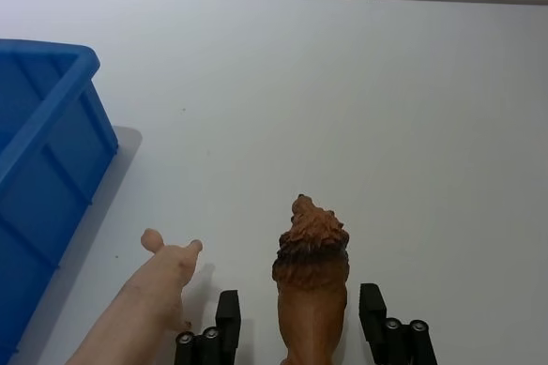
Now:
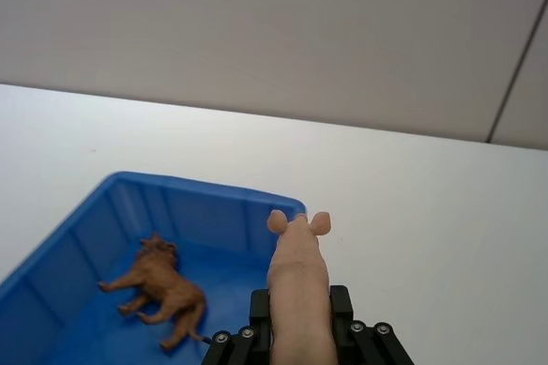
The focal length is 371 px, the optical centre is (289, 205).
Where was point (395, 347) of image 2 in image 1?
on the gripper
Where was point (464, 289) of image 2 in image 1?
[318, 145]
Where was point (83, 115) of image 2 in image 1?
out of view
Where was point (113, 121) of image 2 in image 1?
out of view
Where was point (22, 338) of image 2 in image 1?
out of view
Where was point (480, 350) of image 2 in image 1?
[326, 203]
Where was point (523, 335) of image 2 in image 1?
[375, 182]
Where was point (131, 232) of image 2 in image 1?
out of view
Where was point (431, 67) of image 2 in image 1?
out of view
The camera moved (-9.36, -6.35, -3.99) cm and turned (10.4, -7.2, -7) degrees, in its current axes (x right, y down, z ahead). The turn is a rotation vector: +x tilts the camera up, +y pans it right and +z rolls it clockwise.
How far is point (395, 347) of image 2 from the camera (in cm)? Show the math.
Same point in image 1: it moves with the camera, so can't triangulate
Depth by eye ~ 13.8 cm
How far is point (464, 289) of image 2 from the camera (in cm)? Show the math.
Same point in image 1: (318, 145)
Lens distortion: small
Corrected for the turn = (318, 145) rotated by (-10.4, 7.2, 7) degrees = (368, 219)
Shift in x = 368 - 464 = -96 px
Pixels from centre = 368 - 289 = 79 px
Depth = (focal length * move right - pixels from centre * move ahead) / shift = (371 * (-9.36) - 79 * (-3.99)) / (-96) = (-3472.56 - (-315.21)) / (-96) = -3157.35 / (-96) = 32.9 cm
